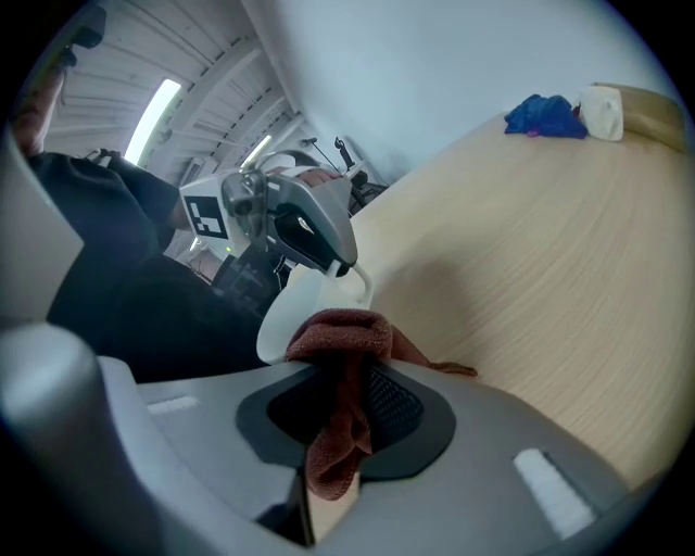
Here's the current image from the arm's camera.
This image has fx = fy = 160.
Q: the depth at the spot at (378,303)? Reply in plain English.
A: Close to 216 millimetres.
Q: What's the distance to the spot at (273,189) from the camera position? Reply in plain English.
A: Roughly 137 millimetres from the viewpoint.
Q: closer to camera: the spot at (500,303) or the spot at (428,220)? Reply in plain English.
A: Going with the spot at (500,303).
Q: Please verify whether the lens is less than 200 millimetres from the spot at (380,373).
A: yes
Q: Please report the distance between the lens and the spot at (400,229). Reply in plain English.
A: About 291 millimetres.
Q: Based on this photo, what's the distance between the spot at (273,189) and the spot at (400,229)? Reply in plain English.
A: Somewhere around 227 millimetres.
Q: Estimate how far from the lens the spot at (491,277) is. Reply in plain English.
A: Around 134 millimetres.
Q: How far is it from the spot at (500,303) over to the spot at (428,220)? Reply in plain English.
A: I get 180 millimetres.
